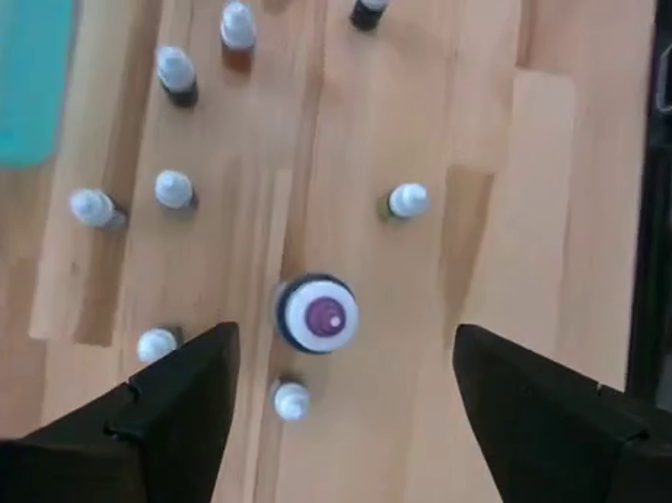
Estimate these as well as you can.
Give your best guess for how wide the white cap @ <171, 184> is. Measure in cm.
Around 1.8cm
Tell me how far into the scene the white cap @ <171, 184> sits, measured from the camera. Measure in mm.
Around 226mm
